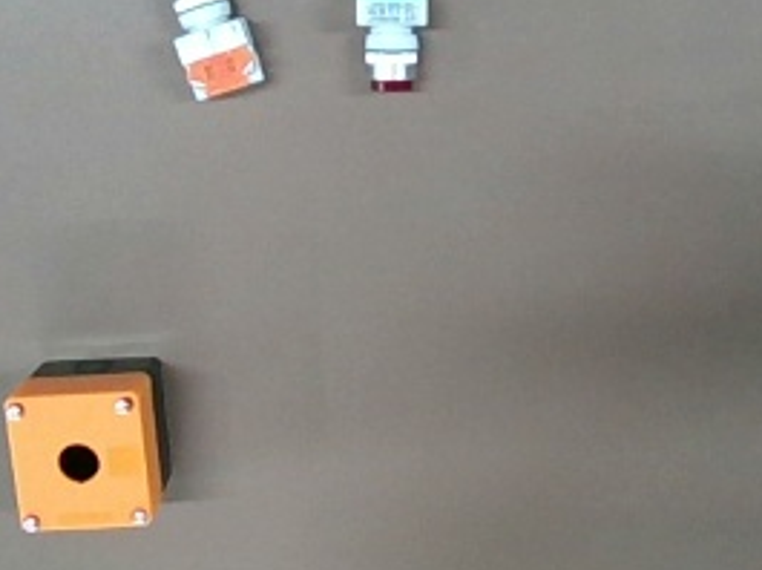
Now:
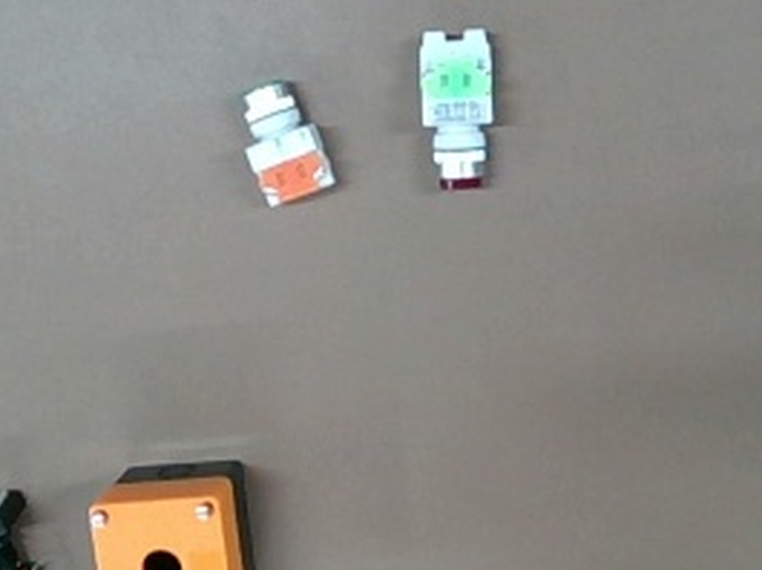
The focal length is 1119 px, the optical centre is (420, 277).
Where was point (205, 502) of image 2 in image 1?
[124, 397]
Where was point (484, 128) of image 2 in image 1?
[417, 30]
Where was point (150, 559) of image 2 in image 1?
[67, 453]
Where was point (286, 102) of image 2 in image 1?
out of view
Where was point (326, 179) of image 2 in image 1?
[255, 75]
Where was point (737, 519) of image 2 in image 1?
[644, 425]
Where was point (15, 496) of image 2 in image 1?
out of view
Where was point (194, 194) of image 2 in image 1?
[117, 84]
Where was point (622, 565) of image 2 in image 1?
[533, 467]
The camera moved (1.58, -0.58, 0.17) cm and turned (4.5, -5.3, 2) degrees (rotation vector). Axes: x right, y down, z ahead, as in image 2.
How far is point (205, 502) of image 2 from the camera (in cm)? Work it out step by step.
Match in image 1: (124, 397)
Lens distortion: small
Corrected for the turn = (124, 397) rotated by (-4.5, 5.3, -2) degrees = (235, 492)
Disparity in x = 235 − 205 = 30 px
Pixels from centre = 235 − 420 = -185 px
Depth = (focal length × move right − pixels from centre × move ahead) ÷ disparity = (1119 × 1.58 − (-185) × 0.17) ÷ 30 = (1768.02 − (-31.45)) ÷ 30 = 1799.47 ÷ 30 = 60.0 cm
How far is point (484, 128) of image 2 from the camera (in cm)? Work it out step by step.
Match in image 1: (417, 30)
Lens distortion: small
Corrected for the turn = (417, 30) rotated by (-4.5, 5.3, -2) degrees = (513, 119)
Disparity in x = 513 − 484 = 29 px
Pixels from centre = 513 − 420 = 93 px
Depth = (focal length × move right − pixels from centre × move ahead) ÷ disparity = (1119 × 1.58 − 93 × 0.17) ÷ 29 = (1768.02 − 15.81) ÷ 29 = 1752.21 ÷ 29 = 60.4 cm
